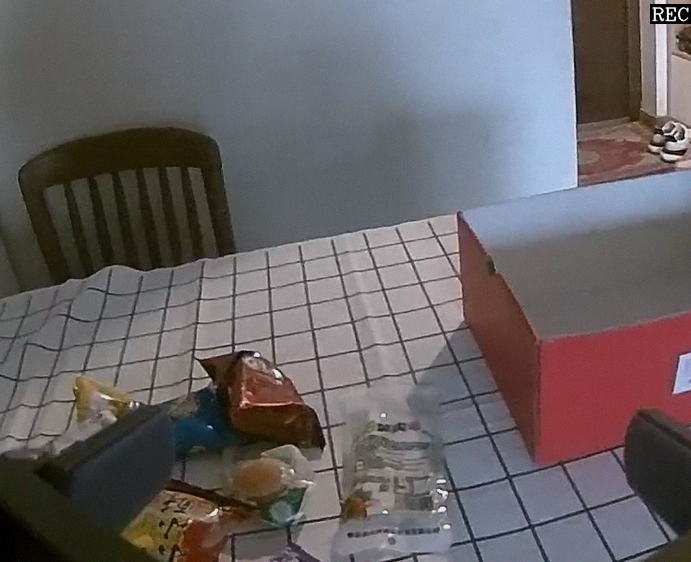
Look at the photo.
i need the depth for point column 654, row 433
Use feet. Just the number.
0.4
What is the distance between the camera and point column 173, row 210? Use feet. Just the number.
4.4
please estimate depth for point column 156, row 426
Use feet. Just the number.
0.4
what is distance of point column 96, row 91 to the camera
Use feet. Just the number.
4.2
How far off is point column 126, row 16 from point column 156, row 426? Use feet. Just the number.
4.2
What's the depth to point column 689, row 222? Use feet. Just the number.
2.0
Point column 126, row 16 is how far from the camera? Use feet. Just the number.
4.0
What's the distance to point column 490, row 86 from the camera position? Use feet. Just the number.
4.6
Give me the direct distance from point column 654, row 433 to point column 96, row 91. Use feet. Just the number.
4.4
